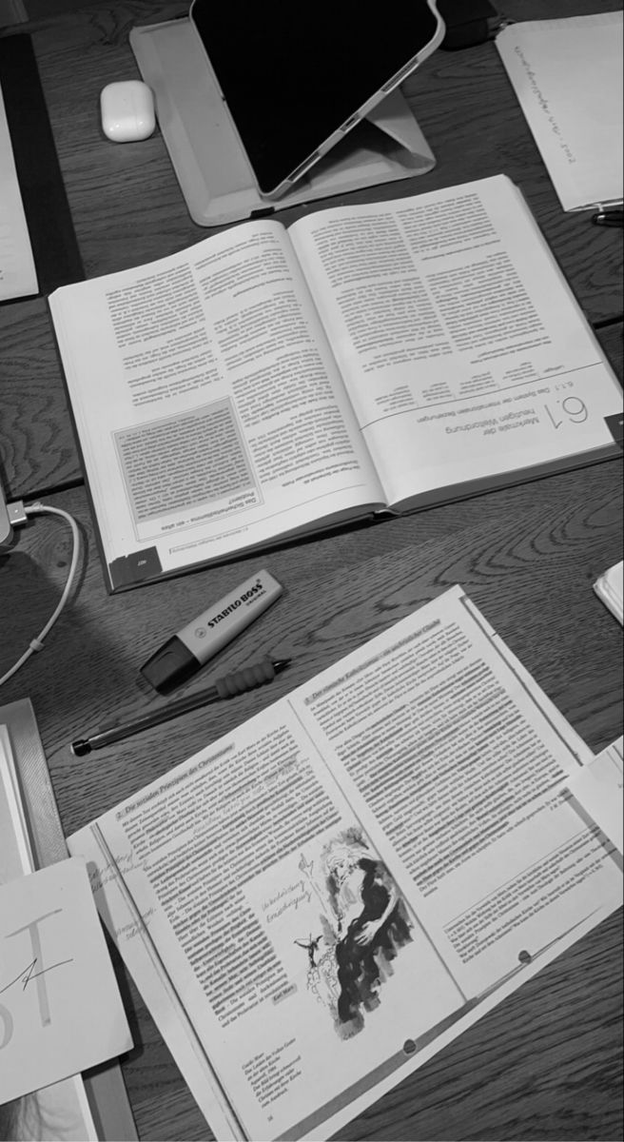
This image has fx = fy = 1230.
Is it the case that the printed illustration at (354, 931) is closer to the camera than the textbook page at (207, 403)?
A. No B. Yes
B
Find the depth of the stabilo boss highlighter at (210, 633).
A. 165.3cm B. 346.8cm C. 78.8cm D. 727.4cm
C
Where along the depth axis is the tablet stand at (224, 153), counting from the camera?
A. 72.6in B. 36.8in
B
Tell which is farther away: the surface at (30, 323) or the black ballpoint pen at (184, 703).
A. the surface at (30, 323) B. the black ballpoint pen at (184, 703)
A
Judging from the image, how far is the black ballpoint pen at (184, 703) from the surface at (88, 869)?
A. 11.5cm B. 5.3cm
A
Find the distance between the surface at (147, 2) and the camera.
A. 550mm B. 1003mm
B
